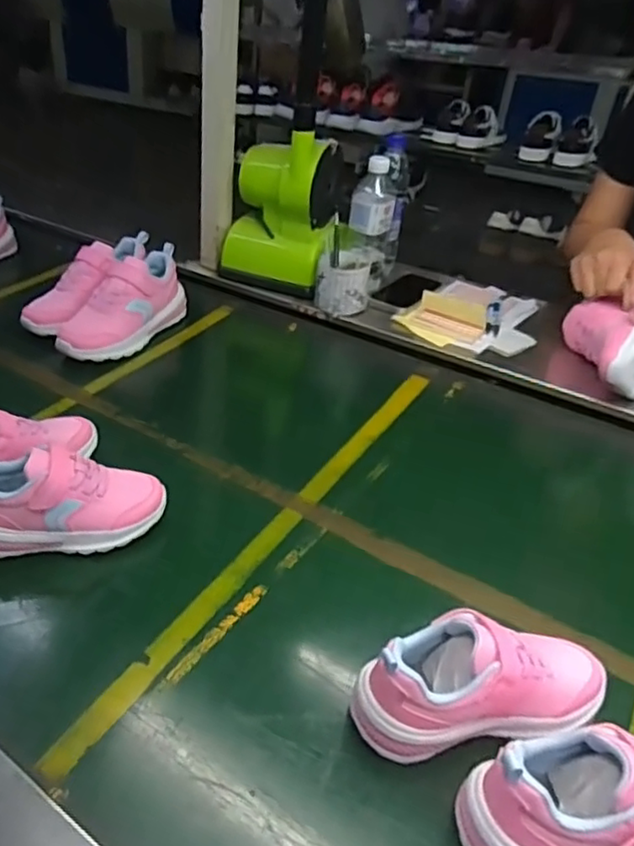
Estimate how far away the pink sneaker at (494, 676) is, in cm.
50.5
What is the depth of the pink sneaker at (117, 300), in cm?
99.7
